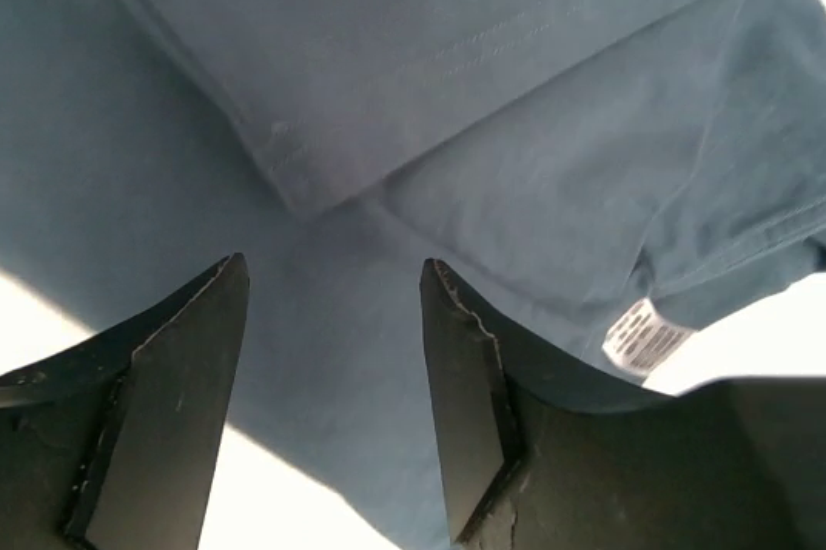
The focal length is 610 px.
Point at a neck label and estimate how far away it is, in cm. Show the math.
Pixel: (640, 335)
Edges: (617, 365), (663, 319)
Apparent size = √((663 − 617)² + (365 − 319)²) = 65 px
Real size ≈ 2.4 cm
Distance = focal length × real size / apparent size = 610 × 2.4 / 65 = 22.5 cm
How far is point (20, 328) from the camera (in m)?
0.18
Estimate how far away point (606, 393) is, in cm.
6.9
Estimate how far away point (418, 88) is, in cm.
16.7
